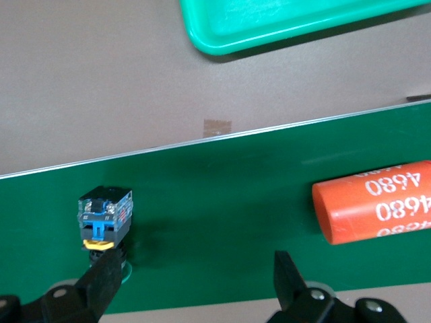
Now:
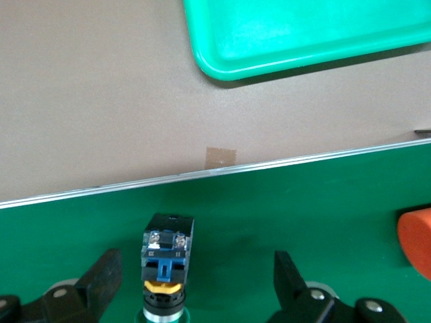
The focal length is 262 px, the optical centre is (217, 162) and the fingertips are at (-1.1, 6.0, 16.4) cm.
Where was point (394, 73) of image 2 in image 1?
[386, 39]
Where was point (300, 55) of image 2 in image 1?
[289, 26]
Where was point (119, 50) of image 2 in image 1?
[120, 31]
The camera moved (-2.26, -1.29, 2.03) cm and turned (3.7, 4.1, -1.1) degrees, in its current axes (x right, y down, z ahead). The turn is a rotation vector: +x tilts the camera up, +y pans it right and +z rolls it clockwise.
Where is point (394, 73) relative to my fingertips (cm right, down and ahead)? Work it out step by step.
In image 1: (386, 39)
Lens distortion: small
Corrected for the turn = (386, 39) rotated by (-3.7, -4.1, 1.1) degrees = (359, 66)
Disparity in x = 359 - 394 = -35 px
Pixels from centre = 359 - 217 = 142 px
Depth = (focal length * move right - pixels from centre * move ahead) / disparity = (262 * (-2.26) - 142 * 2.03) / (-35) = (-592.12 - 288.26) / (-35) = -880.38 / (-35) = 25.2 cm
Right of the camera ~ 17.4 cm
Down from the camera ~ -8.7 cm
From the fingertips = (right, down, depth) - fingertips = (17.4, -8.7, 25.2) - (-1.1, 6.0, 16.4) = (18.5, -14.7, 8.8) cm
Between the fingers? no
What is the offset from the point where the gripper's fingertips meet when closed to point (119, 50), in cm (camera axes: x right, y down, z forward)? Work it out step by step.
In image 1: (120, 31)
Lens distortion: small
Corrected for the turn = (120, 31) rotated by (-3.7, -4.1, 1.1) degrees = (104, 46)
Disparity in x = 104 - 119 = -15 px
Pixels from centre = 104 - 217 = -113 px
Depth = (focal length * move right - pixels from centre * move ahead) / disparity = (262 * (-2.26) - (-113) * 2.03) / (-15) = (-592.12 - (-229.39)) / (-15) = -362.73 / (-15) = 24.2 cm
Right of the camera ~ -9.1 cm
Down from the camera ~ -10.5 cm
From the fingertips = (right, down, depth) - fingertips = (-9.1, -10.5, 24.2) - (-1.1, 6.0, 16.4) = (-8.0, -16.5, 7.8) cm
Between the fingers? no
